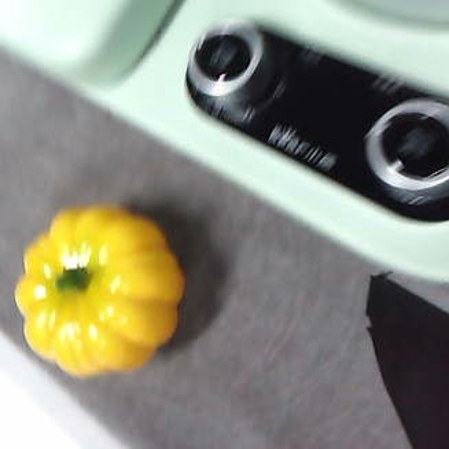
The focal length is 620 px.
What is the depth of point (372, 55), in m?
0.26
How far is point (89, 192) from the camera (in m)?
0.36
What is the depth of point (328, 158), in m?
0.25
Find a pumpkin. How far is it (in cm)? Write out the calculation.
Pixel: (98, 293)
Opposite edges: (15, 291), (183, 291)
Apparent size = 183 - 15 = 168 px
Real size ≈ 8.2 cm
Distance from the camera = focal length · real size / apparent size = 620 · 8.2 / 168 = 30.3 cm
